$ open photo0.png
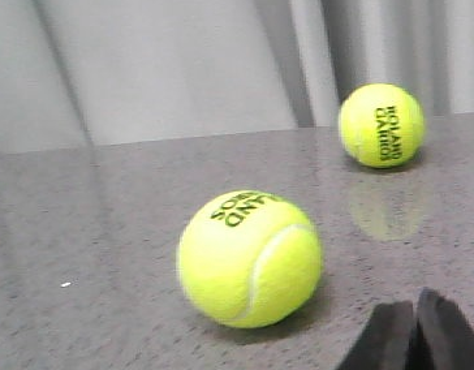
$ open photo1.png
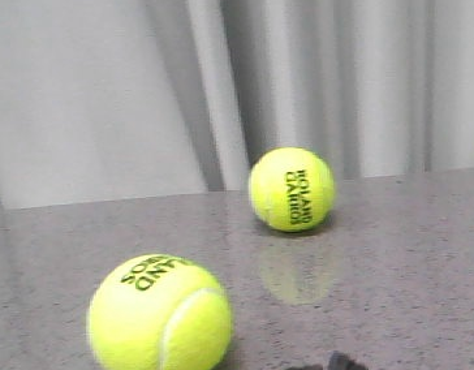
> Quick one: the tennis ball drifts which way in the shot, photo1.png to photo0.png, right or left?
Right
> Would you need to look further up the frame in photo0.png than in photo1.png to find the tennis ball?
Yes
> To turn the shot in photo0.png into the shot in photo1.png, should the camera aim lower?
No
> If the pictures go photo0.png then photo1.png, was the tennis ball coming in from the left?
No
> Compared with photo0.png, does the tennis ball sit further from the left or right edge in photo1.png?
Right
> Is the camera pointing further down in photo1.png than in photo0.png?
No
